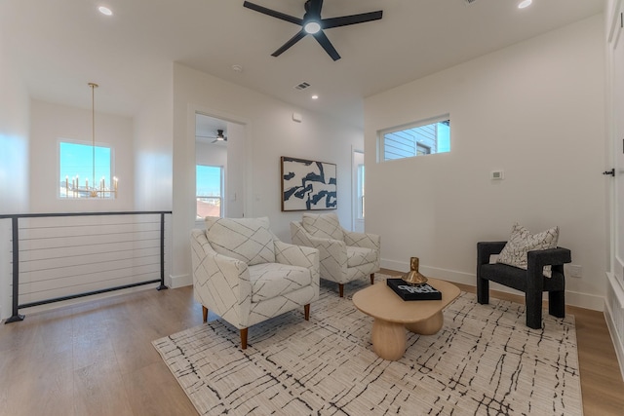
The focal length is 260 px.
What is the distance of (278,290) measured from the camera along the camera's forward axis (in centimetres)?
205

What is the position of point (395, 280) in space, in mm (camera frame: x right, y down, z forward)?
(679, 587, 2152)

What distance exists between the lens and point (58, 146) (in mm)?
4824

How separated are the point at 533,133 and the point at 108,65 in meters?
5.09

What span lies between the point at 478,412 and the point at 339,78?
3732 mm

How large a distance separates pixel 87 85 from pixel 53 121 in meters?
1.51

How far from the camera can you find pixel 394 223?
3982 mm

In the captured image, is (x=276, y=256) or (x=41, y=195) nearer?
(x=276, y=256)

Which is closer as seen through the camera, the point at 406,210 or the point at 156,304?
the point at 156,304

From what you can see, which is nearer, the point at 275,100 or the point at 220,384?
the point at 220,384

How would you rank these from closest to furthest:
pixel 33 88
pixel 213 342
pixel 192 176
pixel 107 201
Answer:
1. pixel 213 342
2. pixel 192 176
3. pixel 33 88
4. pixel 107 201

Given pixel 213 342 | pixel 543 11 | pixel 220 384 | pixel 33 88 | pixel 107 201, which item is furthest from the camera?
pixel 107 201

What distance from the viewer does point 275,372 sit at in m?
1.62

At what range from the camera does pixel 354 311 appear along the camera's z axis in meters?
2.52

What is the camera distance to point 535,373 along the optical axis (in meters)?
1.59

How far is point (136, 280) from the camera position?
3.96 metres

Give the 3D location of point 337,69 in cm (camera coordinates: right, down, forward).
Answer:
(34, -182, 347)

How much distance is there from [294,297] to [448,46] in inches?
124

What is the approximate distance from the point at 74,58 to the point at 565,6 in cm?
523

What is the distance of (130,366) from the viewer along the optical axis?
168 cm

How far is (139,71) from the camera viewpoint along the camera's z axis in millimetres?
3514

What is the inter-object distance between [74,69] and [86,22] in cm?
131

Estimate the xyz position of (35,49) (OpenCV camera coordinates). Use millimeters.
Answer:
(-3135, -1802, 2998)
